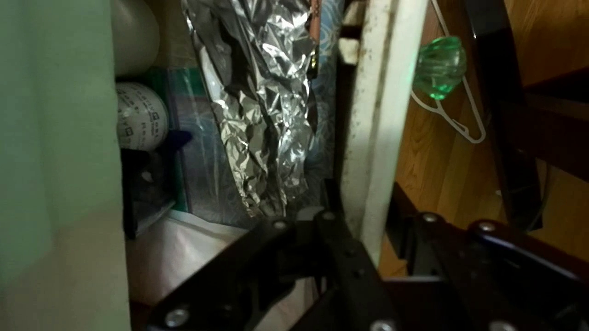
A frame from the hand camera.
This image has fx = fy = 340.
Q: Not the pixel distance, the real one: how far is the white lettered container at 140,116 from the point at 502,296? A rough figure will do.
A: 0.23 meters.
Q: Check whether the distance from the camera to the point at 228,41 exceeds 0.1 meters.
A: Yes.
Q: Would the white lettered container at 140,116 be farther from the viewpoint than the point at 275,24?
A: Yes.
Q: Which would the camera see as farther away: the point at 211,54 or the point at 502,296?
A: The point at 211,54.
Q: 2.2 meters: is the point at 557,230 farther than that from the camera?
A: No.
Q: distance camera the point at 492,281
A rough figure will do.
A: 0.09 meters.
